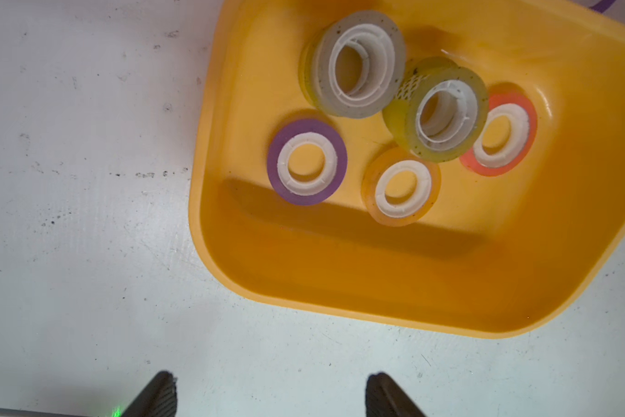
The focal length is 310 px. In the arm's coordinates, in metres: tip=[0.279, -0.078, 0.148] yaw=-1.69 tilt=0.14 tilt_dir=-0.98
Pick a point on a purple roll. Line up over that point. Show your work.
Purple roll: at (305, 161)
Going straight down, the gripper lands at: (247, 221)
Error right in the picture ~ 0.041 m
Error up in the picture ~ 0.038 m
Picture right, in the arm's axes = (cos(yaw), sin(yaw)) = (cos(-1.69), sin(-1.69)) = (-0.119, -0.993)
Picture up, in the arm's axes = (-sin(yaw), cos(yaw)) = (0.993, -0.119)
Move = error right * picture right + error up * picture up = 0.041 * (-0.119, -0.993) + 0.038 * (0.993, -0.119) = (0.033, -0.045) m
New position = tip + move = (0.279, -0.078) + (0.033, -0.045) = (0.312, -0.123) m
Distance to move = sqrt(0.033**2 + (-0.045)**2) = 0.056 m
Lined up to begin with (within 0.02 m)? 0.056 >= 0.02, so no
